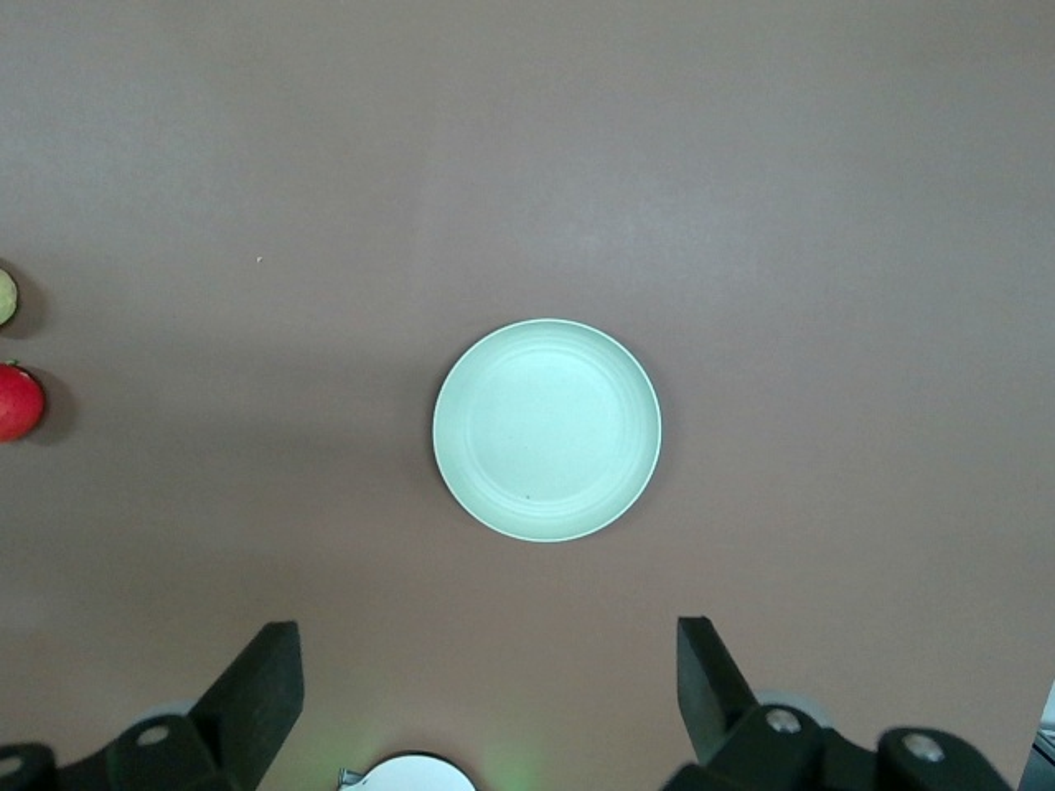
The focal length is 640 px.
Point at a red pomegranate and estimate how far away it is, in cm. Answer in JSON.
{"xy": [20, 391], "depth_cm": 60.8}
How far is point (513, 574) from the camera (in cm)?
68.1
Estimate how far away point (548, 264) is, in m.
0.62
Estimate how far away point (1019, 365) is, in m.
0.64
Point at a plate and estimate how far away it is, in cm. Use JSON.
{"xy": [548, 407], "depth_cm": 64.4}
